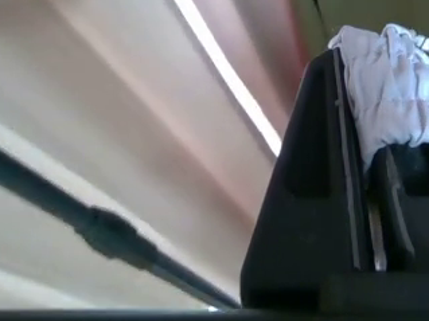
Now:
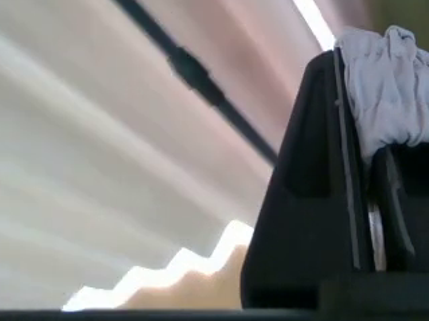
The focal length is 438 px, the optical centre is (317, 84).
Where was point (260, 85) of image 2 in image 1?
[188, 188]
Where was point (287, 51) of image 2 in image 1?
[221, 148]
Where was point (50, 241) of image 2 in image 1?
out of view
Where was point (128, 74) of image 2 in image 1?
[9, 200]
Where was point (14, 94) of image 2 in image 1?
out of view
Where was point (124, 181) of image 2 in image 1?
out of view
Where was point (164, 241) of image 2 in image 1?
out of view
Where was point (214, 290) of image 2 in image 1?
out of view
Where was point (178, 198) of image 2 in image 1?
out of view
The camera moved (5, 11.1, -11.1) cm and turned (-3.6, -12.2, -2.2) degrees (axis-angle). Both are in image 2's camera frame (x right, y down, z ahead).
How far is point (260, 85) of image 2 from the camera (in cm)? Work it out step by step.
Match in image 1: (188, 188)
Lens distortion: small
Without the rotation = (188, 188) rotated by (3.6, 12.2, 2.2) degrees = (283, 153)
Shift in y = 153 − 85 = 68 px
Pixels from centre = 153 − 84 = 69 px
Depth = (focal length × move down − pixels from centre × move ahead) / shift = (438 × 11.1 − 69 × (-11.1)) / 68 = (4861.8 − (-765.9)) / 68 = 5627.7 / 68 = 82.8 cm
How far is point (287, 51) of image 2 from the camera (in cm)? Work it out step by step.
Match in image 1: (221, 148)
Lens distortion: small
Without the rotation = (221, 148) rotated by (3.6, 12.2, 2.2) degrees = (314, 117)
Shift in y = 117 − 51 = 66 px
Pixels from centre = 117 − 84 = 33 px
Depth = (focal length × move down − pixels from centre × move ahead) / shift = (438 × 11.1 − 33 × (-11.1)) / 66 = (4861.8 − (-366.3)) / 66 = 5228.1 / 66 = 79.2 cm
